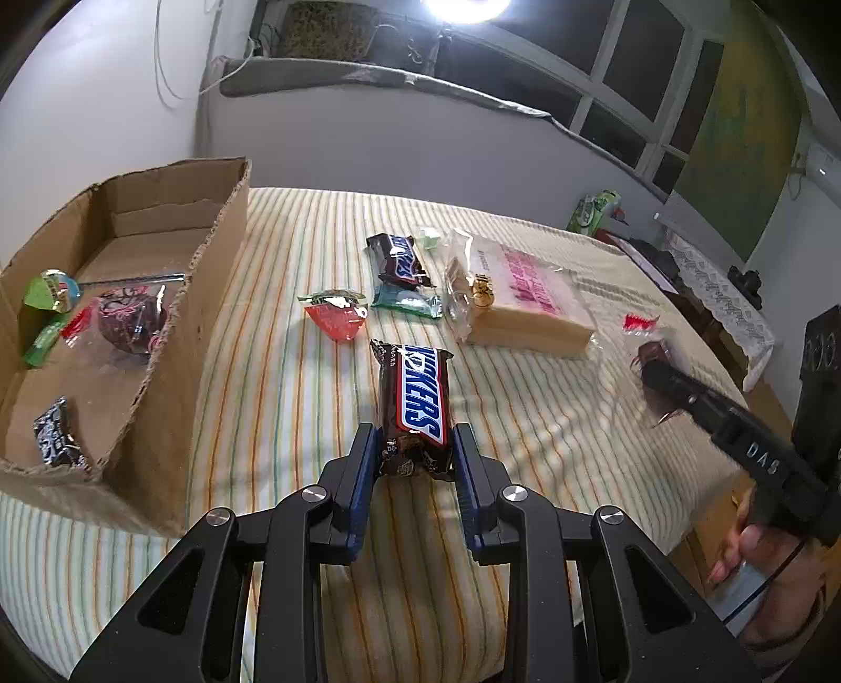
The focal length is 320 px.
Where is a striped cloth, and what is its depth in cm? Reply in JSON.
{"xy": [284, 397], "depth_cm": 14.0}
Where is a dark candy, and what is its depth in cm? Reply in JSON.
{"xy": [413, 373], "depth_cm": 12.1}
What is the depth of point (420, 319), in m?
0.206
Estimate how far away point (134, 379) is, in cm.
11.5
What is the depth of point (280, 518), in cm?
6.6
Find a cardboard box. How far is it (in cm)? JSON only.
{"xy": [179, 217], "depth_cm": 20.2}
